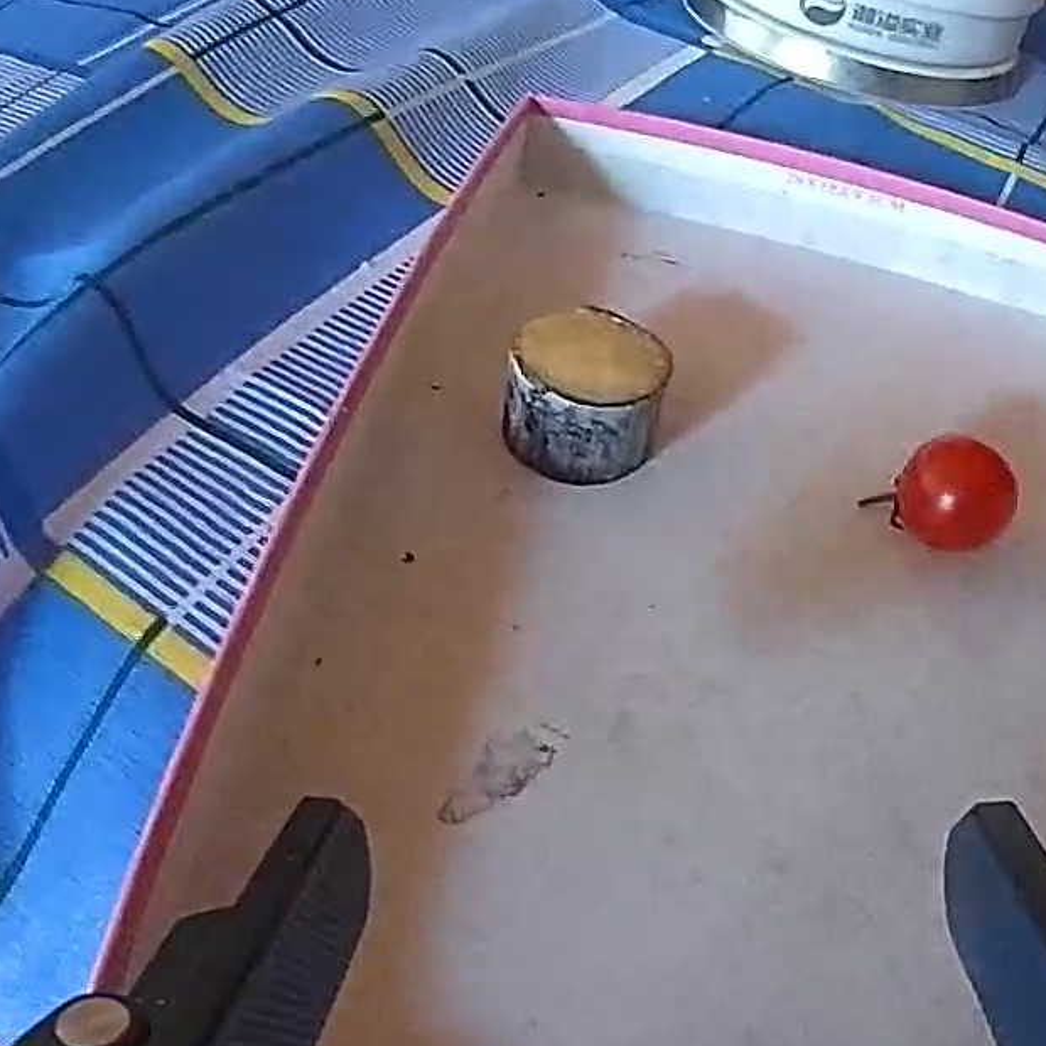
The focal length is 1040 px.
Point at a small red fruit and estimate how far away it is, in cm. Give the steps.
Pixel: (957, 493)
Edge pixels: (906, 462), (1006, 526)
Size in the image = sqrt((1006 - 906)^2 + (526 - 462)^2) = 119 px
Actual size: about 2.6 cm
Distance from the camera = focal length * actual size / size in the image = 1040 * 2.6 / 119 = 22.7 cm
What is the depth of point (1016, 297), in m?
0.294
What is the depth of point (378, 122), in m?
0.283
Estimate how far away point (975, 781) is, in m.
0.191
